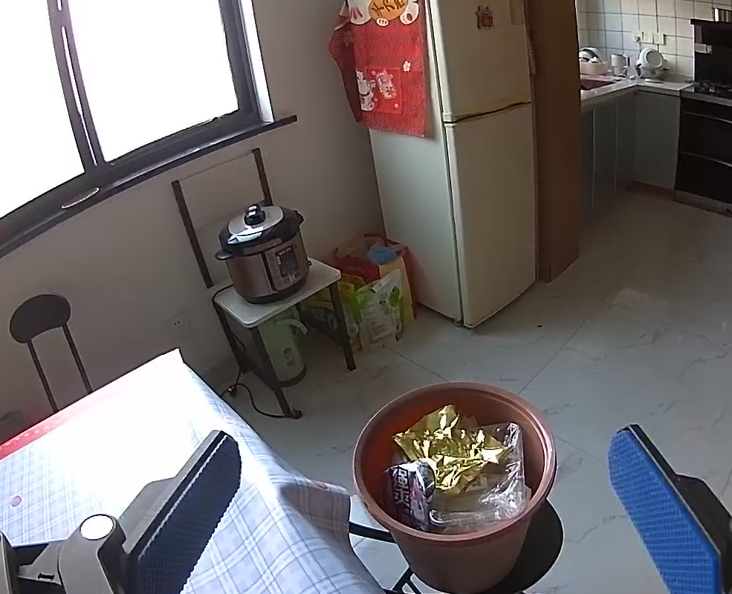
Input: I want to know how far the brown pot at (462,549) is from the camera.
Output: 1.5 ft.
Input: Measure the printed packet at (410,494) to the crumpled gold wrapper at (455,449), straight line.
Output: 0.3 ft.
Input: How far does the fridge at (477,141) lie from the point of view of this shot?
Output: 4.9 ft.
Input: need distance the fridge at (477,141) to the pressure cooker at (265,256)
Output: 2.7 ft.
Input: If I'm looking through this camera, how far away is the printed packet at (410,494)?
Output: 1.8 ft.
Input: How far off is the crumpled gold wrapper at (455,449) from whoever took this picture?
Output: 1.9 ft.
